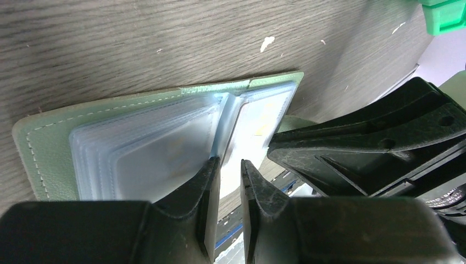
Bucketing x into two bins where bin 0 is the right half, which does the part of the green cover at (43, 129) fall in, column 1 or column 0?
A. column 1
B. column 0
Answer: A
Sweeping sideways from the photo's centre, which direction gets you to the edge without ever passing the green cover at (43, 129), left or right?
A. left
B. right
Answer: B
